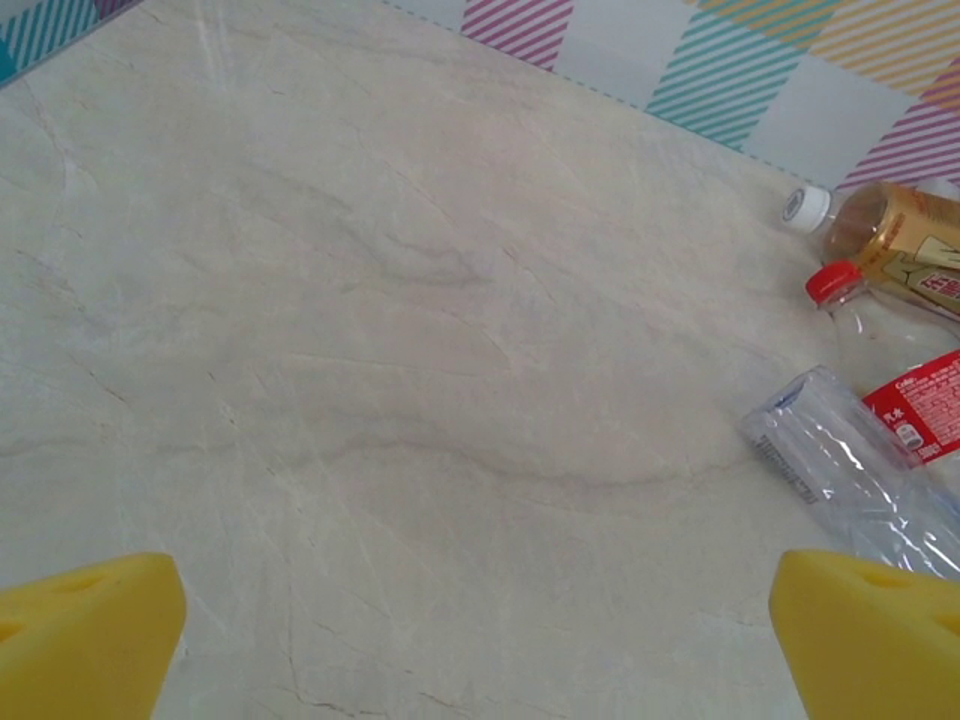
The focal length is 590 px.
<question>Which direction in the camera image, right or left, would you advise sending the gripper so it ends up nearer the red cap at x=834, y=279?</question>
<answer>Right.</answer>
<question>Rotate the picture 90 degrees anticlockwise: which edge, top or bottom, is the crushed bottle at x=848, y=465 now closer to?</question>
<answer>Top.</answer>
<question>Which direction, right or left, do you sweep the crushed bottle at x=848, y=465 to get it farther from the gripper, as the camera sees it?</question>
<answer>Right.</answer>
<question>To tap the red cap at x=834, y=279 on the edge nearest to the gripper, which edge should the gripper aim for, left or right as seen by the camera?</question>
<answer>Left.</answer>
